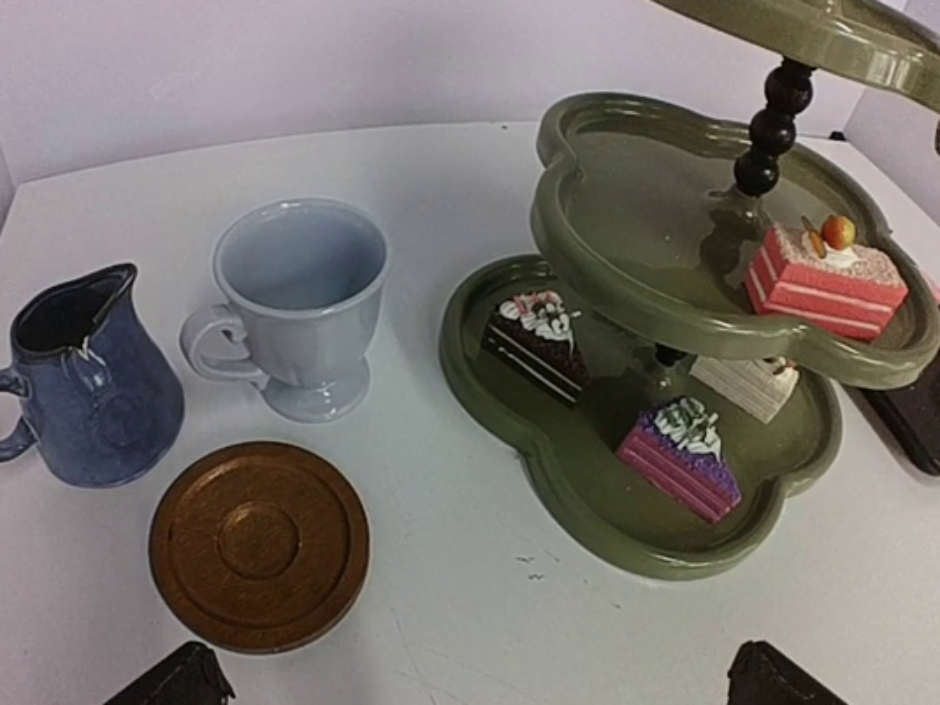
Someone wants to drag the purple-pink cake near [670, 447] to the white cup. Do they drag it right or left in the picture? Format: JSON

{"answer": "left"}

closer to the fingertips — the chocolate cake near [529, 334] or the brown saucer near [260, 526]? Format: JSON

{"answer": "brown saucer"}

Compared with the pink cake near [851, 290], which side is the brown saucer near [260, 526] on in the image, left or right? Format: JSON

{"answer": "left"}

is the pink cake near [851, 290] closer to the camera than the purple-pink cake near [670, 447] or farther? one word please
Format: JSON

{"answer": "closer"}

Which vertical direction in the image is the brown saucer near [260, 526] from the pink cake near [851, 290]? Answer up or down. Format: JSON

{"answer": "down"}

